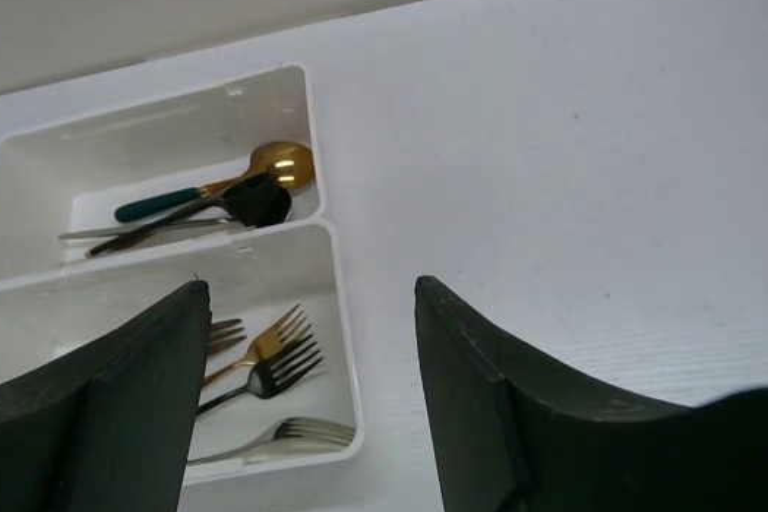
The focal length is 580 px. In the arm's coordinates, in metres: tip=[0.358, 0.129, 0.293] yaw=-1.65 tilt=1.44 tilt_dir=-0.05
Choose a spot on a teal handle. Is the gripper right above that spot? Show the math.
Teal handle: pixel (135, 211)
Where the gripper would land: (420, 460)
Error right in the image ~ -0.225 m
Error up in the image ~ 0.208 m
Image right, in the arm's axes = (cos(yaw), sin(yaw)) = (cos(-1.65), sin(-1.65)) = (-0.079, -0.997)
Image up, in the arm's axes = (-sin(yaw), cos(yaw)) = (0.997, -0.079)
Move = error right * image right + error up * image up = -0.225 * (-0.079, -0.997) + 0.208 * (0.997, -0.079) = (0.225, 0.208) m
Target = tip + move = (0.358, 0.129) + (0.225, 0.208) = (0.583, 0.337) m
Distance to move = sqrt(0.225**2 + 0.208**2) = 0.306 m
Lined up (within 0.02 m)? 0.306 >= 0.02, so no
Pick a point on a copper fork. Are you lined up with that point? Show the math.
Copper fork: pixel (291, 328)
Where the gripper would land: (420, 460)
Error right in the image ~ -0.084 m
Error up in the image ~ 0.092 m
Image right, in the arm's axes = (cos(yaw), sin(yaw)) = (cos(-1.65), sin(-1.65)) = (-0.079, -0.997)
Image up, in the arm's axes = (-sin(yaw), cos(yaw)) = (0.997, -0.079)
Move = error right * image right + error up * image up = -0.084 * (-0.079, -0.997) + 0.092 * (0.997, -0.079) = (0.098, 0.076) m
Target = tip + move = (0.358, 0.129) + (0.098, 0.076) = (0.456, 0.205) m
Distance to move = sqrt(0.098**2 + 0.076**2) = 0.124 m
Lined up (within 0.02 m)? 0.124 >= 0.02, so no
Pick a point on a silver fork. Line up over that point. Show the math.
Silver fork: pixel (326, 432)
Where the gripper would land: (420, 460)
Error right in the image ~ -0.059 m
Error up in the image ~ 0.018 m
Image right, in the arm's axes = (cos(yaw), sin(yaw)) = (cos(-1.65), sin(-1.65)) = (-0.079, -0.997)
Image up, in the arm's axes = (-sin(yaw), cos(yaw)) = (0.997, -0.079)
Move = error right * image right + error up * image up = -0.059 * (-0.079, -0.997) + 0.018 * (0.997, -0.079) = (0.023, 0.057) m
Target = tip + move = (0.358, 0.129) + (0.023, 0.057) = (0.381, 0.186) m
Distance to move = sqrt(0.023**2 + 0.057**2) = 0.061 m
Lined up before the move (within 0.02 m)? 0.061 >= 0.02, so no
